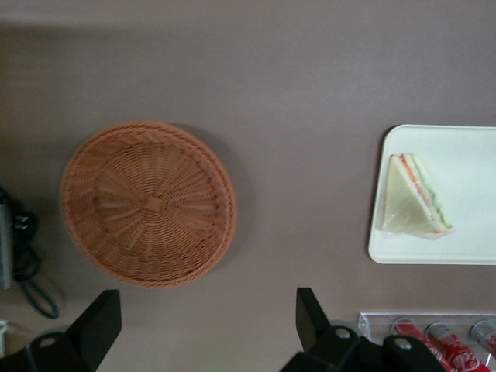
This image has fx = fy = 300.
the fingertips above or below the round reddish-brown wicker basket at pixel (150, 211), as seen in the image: Below
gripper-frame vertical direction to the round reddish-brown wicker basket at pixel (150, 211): Down
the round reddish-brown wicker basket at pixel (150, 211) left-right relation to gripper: Left
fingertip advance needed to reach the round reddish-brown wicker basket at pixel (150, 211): 37.5 cm
